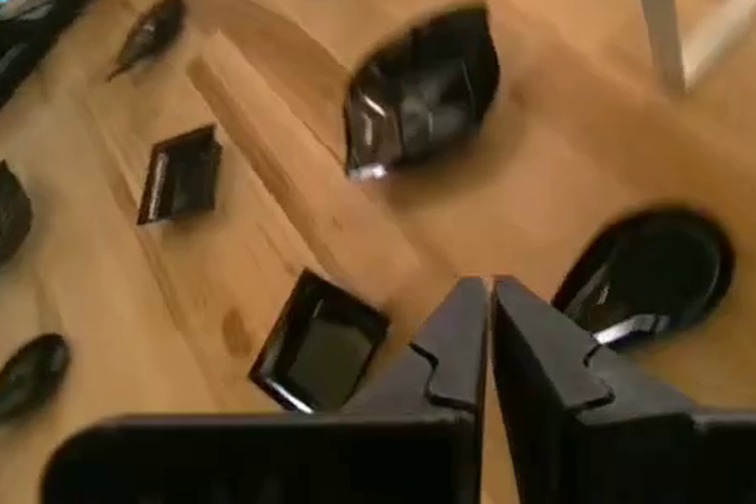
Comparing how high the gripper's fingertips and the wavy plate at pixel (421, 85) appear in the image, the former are lower.
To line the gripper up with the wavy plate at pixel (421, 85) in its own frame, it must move 1.7 centimeters up.
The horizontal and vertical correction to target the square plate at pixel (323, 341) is 6.9 centimeters to the left and 10.1 centimeters down.
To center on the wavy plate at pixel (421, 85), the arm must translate left.
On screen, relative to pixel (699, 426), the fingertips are higher.
